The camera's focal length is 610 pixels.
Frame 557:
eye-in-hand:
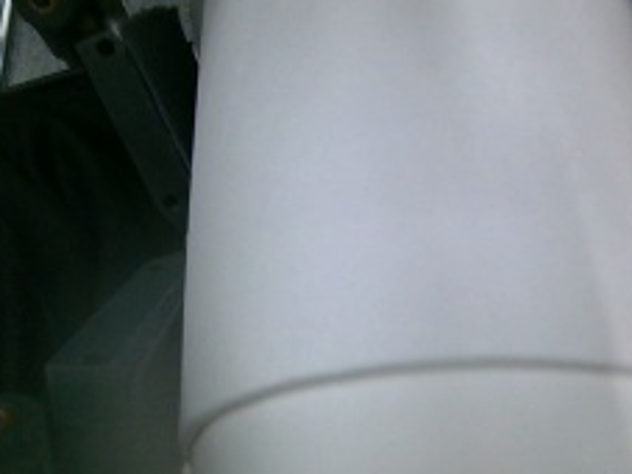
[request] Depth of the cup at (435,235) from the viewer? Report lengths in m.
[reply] about 0.056 m
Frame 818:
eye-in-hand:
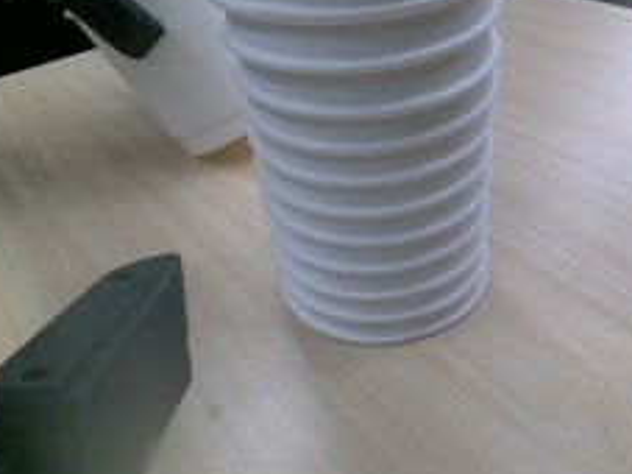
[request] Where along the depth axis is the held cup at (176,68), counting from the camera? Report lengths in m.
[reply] about 0.312 m
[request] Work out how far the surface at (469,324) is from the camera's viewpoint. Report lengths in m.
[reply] about 0.228 m
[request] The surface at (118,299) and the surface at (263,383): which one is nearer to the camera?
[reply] the surface at (118,299)
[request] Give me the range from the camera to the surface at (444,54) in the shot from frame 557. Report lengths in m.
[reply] about 0.062 m
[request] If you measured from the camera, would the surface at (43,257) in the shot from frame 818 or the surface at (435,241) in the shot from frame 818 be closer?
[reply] the surface at (435,241) in the shot from frame 818
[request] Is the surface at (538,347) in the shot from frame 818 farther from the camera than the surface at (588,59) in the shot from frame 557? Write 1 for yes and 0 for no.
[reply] 1
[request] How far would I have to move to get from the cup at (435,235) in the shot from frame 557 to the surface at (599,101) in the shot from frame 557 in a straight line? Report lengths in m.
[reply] about 0.025 m
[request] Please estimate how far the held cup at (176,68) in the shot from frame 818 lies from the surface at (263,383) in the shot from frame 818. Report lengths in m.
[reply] about 0.173 m
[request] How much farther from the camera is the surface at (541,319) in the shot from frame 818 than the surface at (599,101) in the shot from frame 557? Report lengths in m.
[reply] 0.161 m
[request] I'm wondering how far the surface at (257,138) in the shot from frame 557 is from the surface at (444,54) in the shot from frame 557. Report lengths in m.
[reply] about 0.022 m
